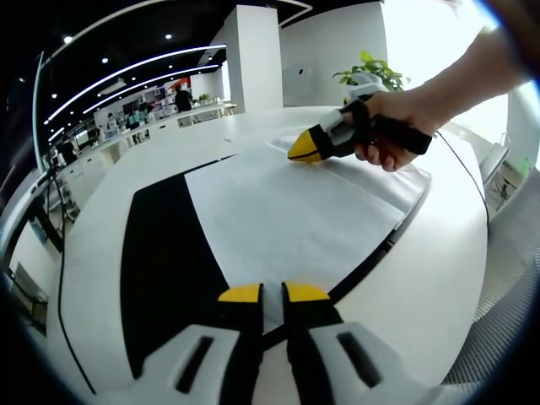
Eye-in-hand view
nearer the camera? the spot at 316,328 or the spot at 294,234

The spot at 316,328.

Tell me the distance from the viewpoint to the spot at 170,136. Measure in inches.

~27.3 inches.

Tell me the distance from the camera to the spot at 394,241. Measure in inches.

~5.7 inches.

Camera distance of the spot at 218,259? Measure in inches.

~5.7 inches.

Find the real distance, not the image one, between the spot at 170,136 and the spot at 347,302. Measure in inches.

~34.5 inches.

